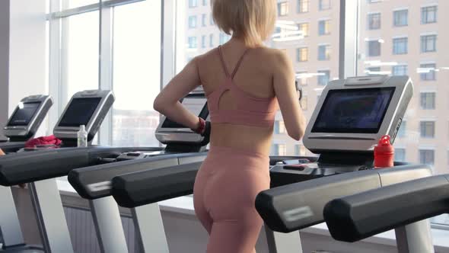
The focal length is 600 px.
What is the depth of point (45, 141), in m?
3.656
